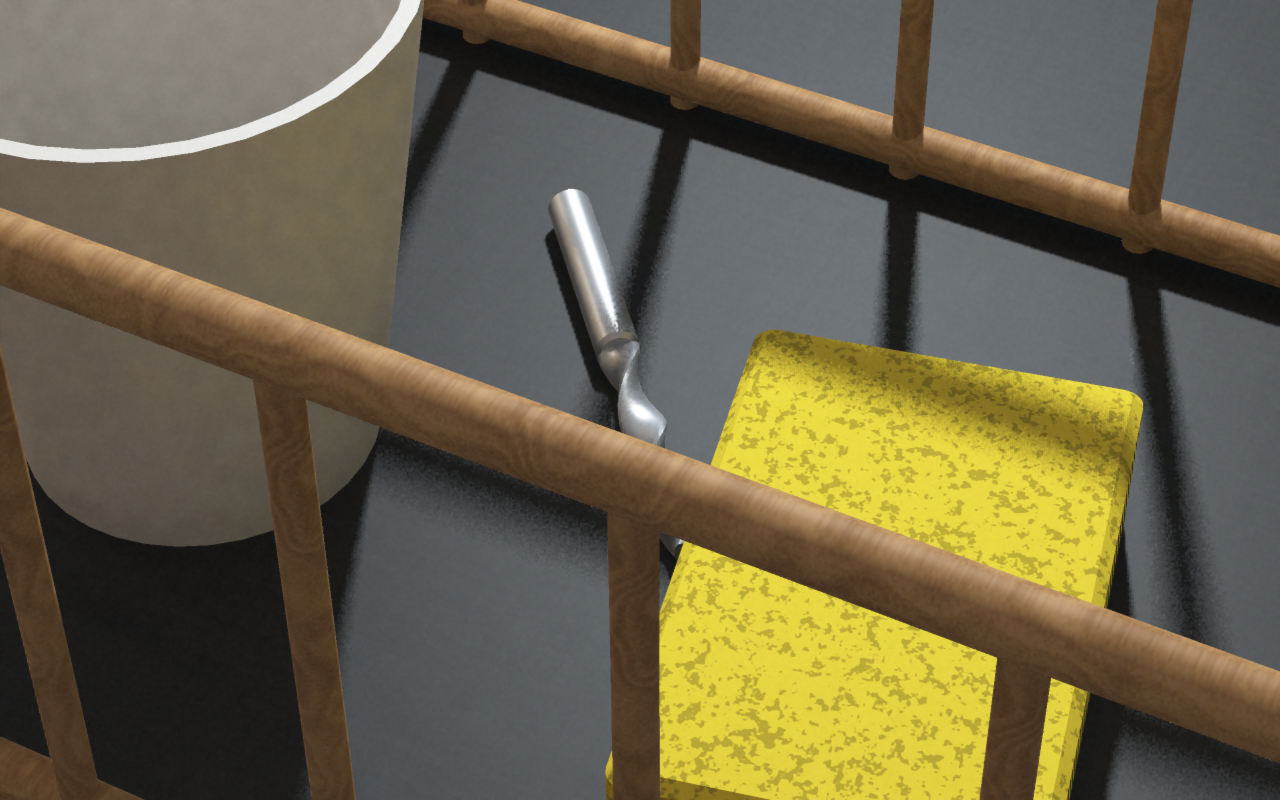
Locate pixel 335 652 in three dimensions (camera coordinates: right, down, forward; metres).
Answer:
(-0.041, 0.034, 0.376)

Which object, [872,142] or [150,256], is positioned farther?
[872,142]

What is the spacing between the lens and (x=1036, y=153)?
1.836ft

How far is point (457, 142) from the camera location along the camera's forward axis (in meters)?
0.56

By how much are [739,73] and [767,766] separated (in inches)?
7.56

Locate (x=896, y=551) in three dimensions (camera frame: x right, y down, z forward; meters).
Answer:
(0.028, 0.017, 0.308)

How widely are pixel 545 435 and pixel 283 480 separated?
44 mm

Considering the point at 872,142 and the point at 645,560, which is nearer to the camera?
the point at 645,560

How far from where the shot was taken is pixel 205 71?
0.50 metres

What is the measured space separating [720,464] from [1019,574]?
2.05 inches

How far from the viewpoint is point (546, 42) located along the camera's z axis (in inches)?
22.62

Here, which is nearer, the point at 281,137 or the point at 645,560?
the point at 645,560

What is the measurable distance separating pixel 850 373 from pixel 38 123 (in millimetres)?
148

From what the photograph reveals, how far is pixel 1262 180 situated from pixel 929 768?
7.50 inches

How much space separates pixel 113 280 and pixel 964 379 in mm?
174

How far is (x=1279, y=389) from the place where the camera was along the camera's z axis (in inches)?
20.11

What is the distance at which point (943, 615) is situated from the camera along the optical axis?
30.5cm

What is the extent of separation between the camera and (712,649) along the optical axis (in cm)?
42.7

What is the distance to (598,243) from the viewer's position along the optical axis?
0.53 metres

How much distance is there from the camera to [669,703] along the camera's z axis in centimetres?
41.9

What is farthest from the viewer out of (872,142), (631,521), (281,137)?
(872,142)

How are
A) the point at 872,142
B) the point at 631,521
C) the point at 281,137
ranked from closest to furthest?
the point at 631,521
the point at 281,137
the point at 872,142

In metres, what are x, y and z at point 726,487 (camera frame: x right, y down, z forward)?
(0.010, 0.010, 0.315)
